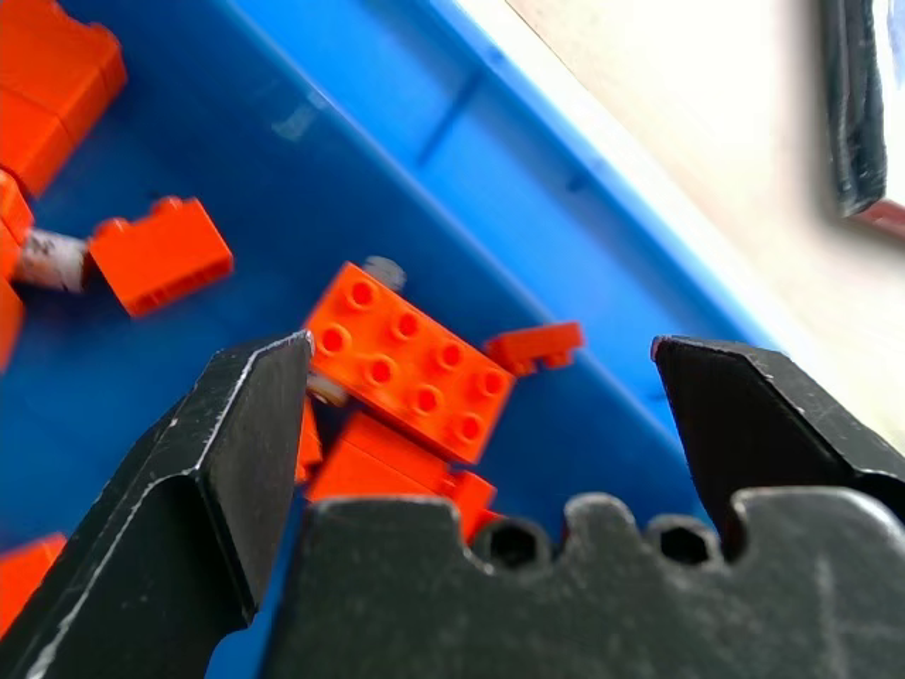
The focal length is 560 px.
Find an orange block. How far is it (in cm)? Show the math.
Pixel: (385, 352)
Opposite edges: (316, 306), (494, 425)
Span in the image = sqrt((494 - 316)**2 + (425 - 306)**2) = 214 px
Physical span ~ 5.9 cm
Distance from the camera = focal length * physical span / span in the image = 560 * 5.9 / 214 = 15.4 cm
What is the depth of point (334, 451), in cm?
14.6
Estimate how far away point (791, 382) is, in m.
0.07
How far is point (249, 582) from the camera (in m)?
0.07
